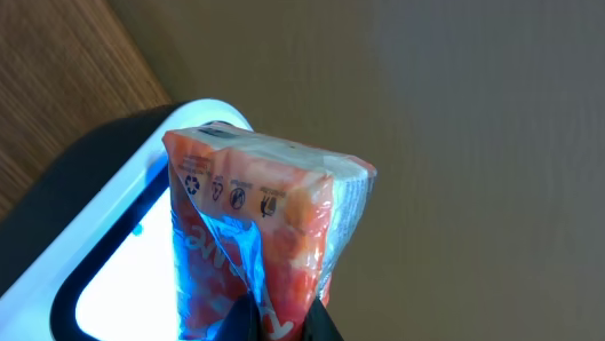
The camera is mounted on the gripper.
Query: I want to know how far pixel <30, 141> is from the camera.
1. 0.386 m
2. 0.151 m
3. 0.241 m
Result: 2. 0.151 m
Query: If I'm looking through this camera, how far away is pixel <279, 1>?
1. 0.084 m
2. 0.175 m
Result: 2. 0.175 m
Query: From where this photo was taken, how far away is pixel <519, 37>?
1. 0.332 m
2. 0.158 m
Result: 2. 0.158 m
Query: Of pixel <192, 79> and pixel <541, 10>, which one is farther from the camera?
1. pixel <541, 10>
2. pixel <192, 79>
Result: 2. pixel <192, 79>
Query: Checking: how far is pixel <506, 124> from my camera right now?
1. 0.185 m
2. 0.112 m
Result: 1. 0.185 m
Query: Pixel <318, 263> is how far from the camera?
1. 0.029 m
2. 0.077 m
3. 0.047 m
4. 0.018 m
Result: 2. 0.077 m
